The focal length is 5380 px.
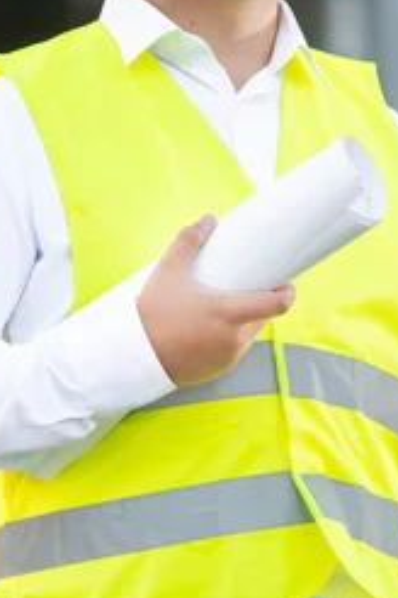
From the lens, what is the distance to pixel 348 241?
14.7 feet

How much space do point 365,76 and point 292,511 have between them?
2.45ft

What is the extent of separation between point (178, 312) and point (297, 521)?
34cm

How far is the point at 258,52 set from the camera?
16.4 feet

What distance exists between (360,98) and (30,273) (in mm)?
581

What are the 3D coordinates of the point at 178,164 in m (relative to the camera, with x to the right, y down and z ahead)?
(-0.02, -0.12, 4.77)

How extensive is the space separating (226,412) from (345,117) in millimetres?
503

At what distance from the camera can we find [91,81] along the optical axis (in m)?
4.87

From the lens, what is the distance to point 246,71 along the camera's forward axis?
16.4 feet

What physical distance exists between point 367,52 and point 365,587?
320 inches

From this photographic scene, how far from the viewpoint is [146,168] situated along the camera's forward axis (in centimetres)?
476

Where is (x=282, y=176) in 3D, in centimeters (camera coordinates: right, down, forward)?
(7, -10, 461)

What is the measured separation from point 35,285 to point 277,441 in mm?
254

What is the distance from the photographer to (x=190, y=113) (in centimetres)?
486

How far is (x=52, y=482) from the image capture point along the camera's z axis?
4684 mm

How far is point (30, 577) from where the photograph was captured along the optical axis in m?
4.66

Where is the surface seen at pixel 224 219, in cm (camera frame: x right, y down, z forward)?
(2, -7, 448)

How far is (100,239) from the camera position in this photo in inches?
184
